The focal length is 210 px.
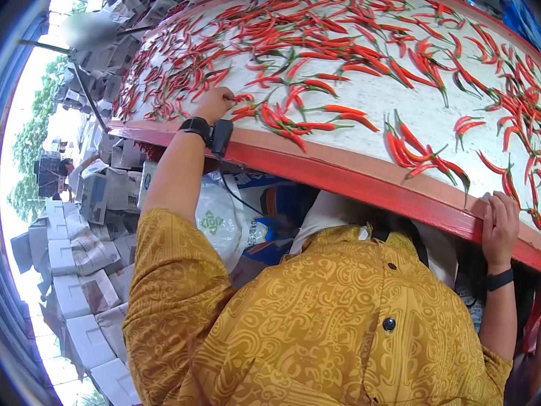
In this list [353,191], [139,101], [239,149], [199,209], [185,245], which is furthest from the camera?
[139,101]

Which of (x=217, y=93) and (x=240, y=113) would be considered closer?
(x=217, y=93)

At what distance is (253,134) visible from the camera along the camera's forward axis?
44.7 centimetres

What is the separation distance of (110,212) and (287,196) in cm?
173.0

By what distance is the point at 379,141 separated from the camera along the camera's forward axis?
31.6cm

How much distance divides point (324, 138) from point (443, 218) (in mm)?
254

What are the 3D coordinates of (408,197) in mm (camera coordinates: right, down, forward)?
(218, -9, 278)

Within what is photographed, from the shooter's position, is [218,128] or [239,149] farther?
[239,149]

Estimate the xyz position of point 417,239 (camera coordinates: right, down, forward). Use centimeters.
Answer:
(30.3, 7.6, 35.0)

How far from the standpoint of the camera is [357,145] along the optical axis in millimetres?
334

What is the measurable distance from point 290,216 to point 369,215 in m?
0.433

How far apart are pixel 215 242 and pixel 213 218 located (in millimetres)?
56

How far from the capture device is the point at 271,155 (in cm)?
38.5

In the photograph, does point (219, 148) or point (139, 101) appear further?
point (139, 101)

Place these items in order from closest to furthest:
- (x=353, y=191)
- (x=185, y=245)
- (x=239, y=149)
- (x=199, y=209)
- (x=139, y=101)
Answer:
(x=185, y=245) < (x=353, y=191) < (x=239, y=149) < (x=199, y=209) < (x=139, y=101)

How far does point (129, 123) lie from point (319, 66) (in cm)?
78.3

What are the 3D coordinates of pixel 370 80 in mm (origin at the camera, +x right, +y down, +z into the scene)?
(189, -240, 317)

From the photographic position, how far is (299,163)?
1.180 feet

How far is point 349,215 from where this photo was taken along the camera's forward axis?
440 mm

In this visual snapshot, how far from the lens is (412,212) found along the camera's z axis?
0.276m

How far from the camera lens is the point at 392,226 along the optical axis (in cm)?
37.6

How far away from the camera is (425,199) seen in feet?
0.874

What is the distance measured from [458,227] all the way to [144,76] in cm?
120.2
